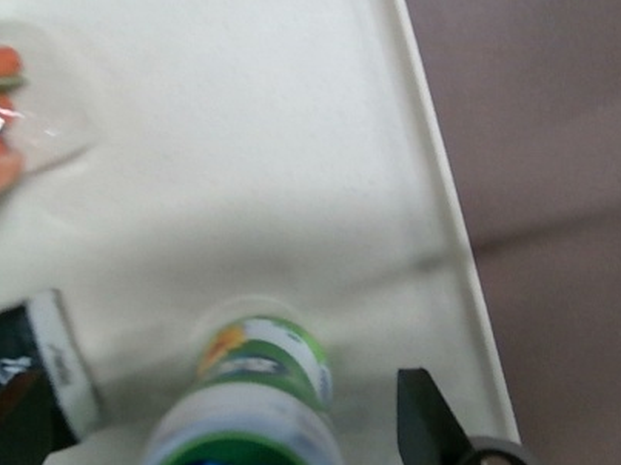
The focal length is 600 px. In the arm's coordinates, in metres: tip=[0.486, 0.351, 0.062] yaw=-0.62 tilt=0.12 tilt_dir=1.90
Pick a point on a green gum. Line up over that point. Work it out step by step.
Green gum: pixel (247, 456)
Spot straight below the gripper: (228, 375)
Offset right in the picture ≈ 0.007 m
Offset up in the picture ≈ -0.012 m
Picture right, in the arm's axes = (cos(yaw), sin(yaw)) = (cos(-0.62), sin(-0.62)) = (0.814, -0.581)
Picture up, in the arm's axes = (-sin(yaw), cos(yaw)) = (0.581, 0.814)
Move = offset right × picture right + offset up × picture up = 0.007 × (0.814, -0.581) + (-0.012) × (0.581, 0.814) = (-0.001, -0.014) m
Target = tip + move = (0.486, 0.351) + (-0.001, -0.014) = (0.485, 0.337) m
Distance to move = √((-0.001)² + (-0.014)²) = 0.014 m
Lined up before moving (within 0.02 m)? 0.014 < 0.02, so yes
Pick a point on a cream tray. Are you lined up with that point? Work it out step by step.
Cream tray: pixel (275, 33)
Spot straight below the gripper: (228, 375)
Offset right in the picture ≈ 0.008 m
Offset up in the picture ≈ 0.099 m
Picture right, in the arm's axes = (cos(yaw), sin(yaw)) = (cos(-0.62), sin(-0.62)) = (0.814, -0.581)
Picture up, in the arm's axes = (-sin(yaw), cos(yaw)) = (0.581, 0.814)
Move = offset right × picture right + offset up × picture up = 0.008 × (0.814, -0.581) + 0.099 × (0.581, 0.814) = (0.064, 0.076) m
Target = tip + move = (0.486, 0.351) + (0.064, 0.076) = (0.550, 0.427) m
Distance to move = √(0.064² + 0.076²) = 0.099 m
Lined up (within 0.02 m)? 0.099 ≥ 0.02, so no
